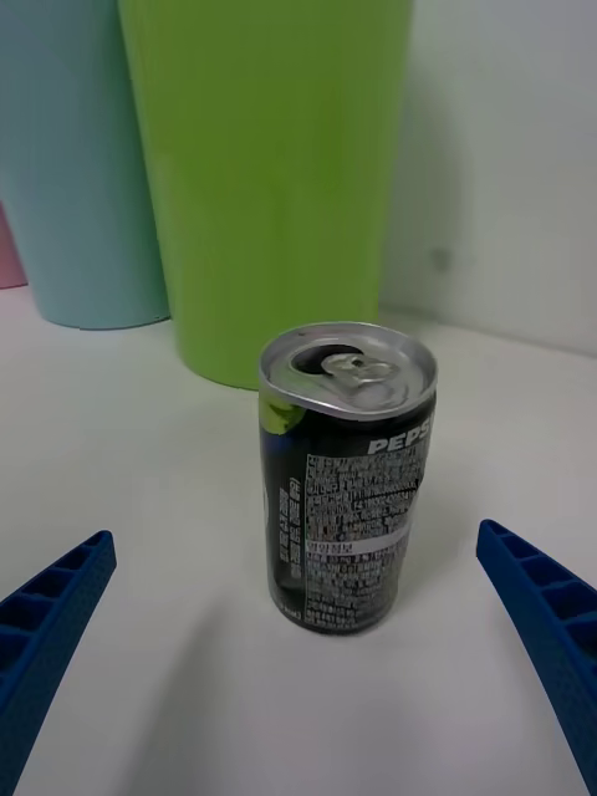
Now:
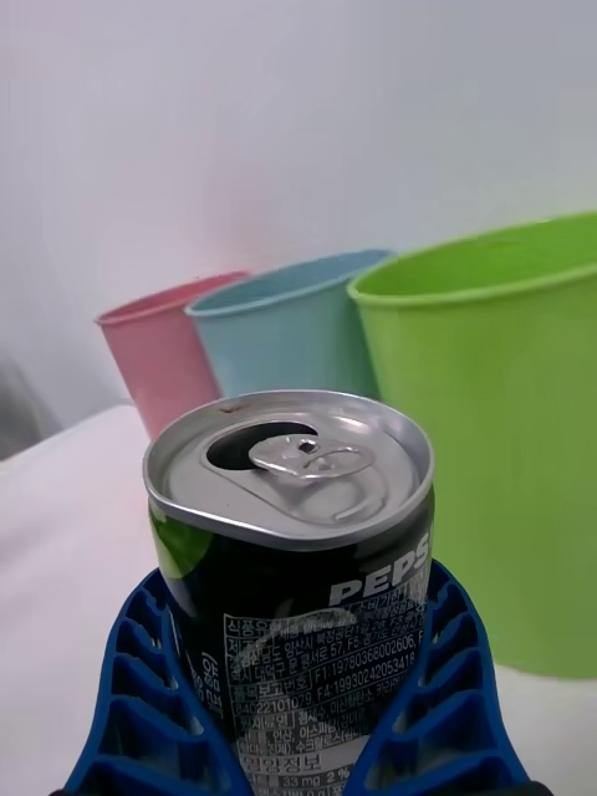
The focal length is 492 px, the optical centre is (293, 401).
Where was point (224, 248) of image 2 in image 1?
out of view
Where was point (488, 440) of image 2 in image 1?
[211, 118]
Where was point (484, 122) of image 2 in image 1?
out of view
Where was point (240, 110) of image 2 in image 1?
out of view
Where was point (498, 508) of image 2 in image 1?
[218, 200]
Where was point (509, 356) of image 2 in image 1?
[230, 9]
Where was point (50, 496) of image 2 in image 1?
out of view
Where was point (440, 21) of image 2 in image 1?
out of view
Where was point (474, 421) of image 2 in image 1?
[200, 93]
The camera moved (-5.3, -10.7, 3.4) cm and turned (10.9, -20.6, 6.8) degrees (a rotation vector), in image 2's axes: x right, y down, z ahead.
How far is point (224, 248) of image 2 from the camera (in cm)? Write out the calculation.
Same point in image 1: out of view, so can't triangulate
Depth by eye: about 56.2 cm
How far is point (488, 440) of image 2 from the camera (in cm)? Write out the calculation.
Same point in image 1: (211, 118)
Lens distortion: small
With the camera's turn undone = (211, 118) rotated by (-10.9, 20.6, -6.8) degrees = (364, 233)
Shift in y = 233 - 440 = -207 px
Pixels from centre = 233 - 401 = -168 px
Depth = (focal length * move down - pixels from centre * move ahead) / shift = (492 * (-10.7) - (-168) * 3.4) / (-207) = (-5264.4 - (-571.2)) / (-207) = -4693.2 / (-207) = 22.7 cm
